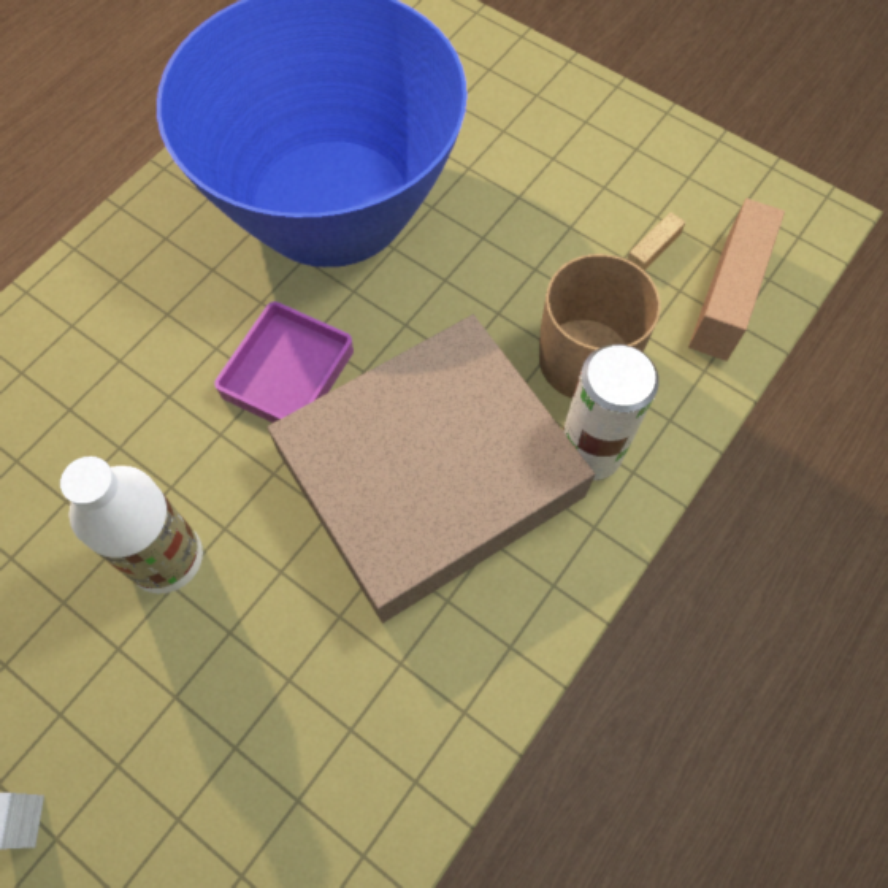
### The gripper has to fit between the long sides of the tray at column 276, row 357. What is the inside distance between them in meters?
0.076

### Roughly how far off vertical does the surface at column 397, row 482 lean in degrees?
90

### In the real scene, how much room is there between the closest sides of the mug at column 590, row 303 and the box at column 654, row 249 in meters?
0.063

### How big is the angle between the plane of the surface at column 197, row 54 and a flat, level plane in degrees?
77

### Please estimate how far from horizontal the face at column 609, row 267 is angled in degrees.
90

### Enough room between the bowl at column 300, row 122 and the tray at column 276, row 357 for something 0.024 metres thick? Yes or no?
Yes

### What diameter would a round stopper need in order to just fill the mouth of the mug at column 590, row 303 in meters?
0.084

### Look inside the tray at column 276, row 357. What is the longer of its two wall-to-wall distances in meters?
0.088

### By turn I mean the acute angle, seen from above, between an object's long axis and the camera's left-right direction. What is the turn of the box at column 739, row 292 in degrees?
67

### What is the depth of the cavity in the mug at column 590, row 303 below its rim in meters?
0.088

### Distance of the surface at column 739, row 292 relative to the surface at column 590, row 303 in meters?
0.121

